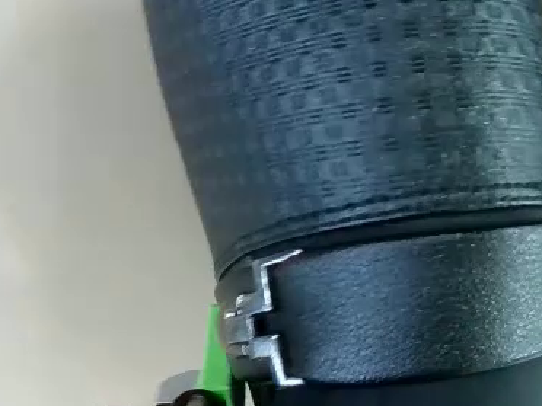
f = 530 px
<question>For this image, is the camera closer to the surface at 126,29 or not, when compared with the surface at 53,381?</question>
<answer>Yes</answer>
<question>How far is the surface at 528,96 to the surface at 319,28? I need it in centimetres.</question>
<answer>Straight line: 3.5 cm.</answer>
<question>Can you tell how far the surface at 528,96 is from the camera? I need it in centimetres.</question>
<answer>Roughly 7.7 cm.</answer>
